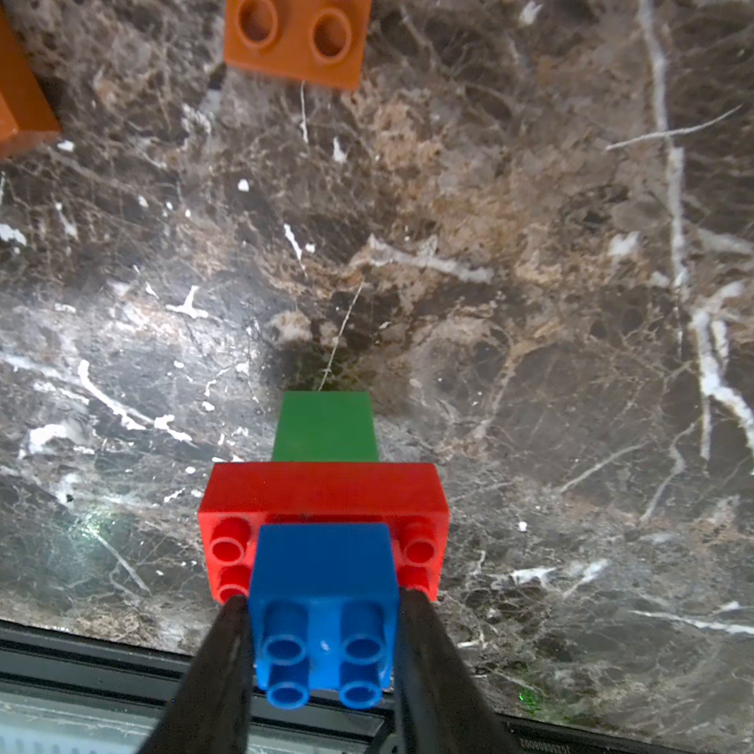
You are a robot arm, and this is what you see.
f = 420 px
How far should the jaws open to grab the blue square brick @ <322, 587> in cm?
3.0 cm
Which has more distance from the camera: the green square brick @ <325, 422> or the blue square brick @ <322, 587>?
the green square brick
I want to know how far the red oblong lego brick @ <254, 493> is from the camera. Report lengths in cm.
10.9 cm
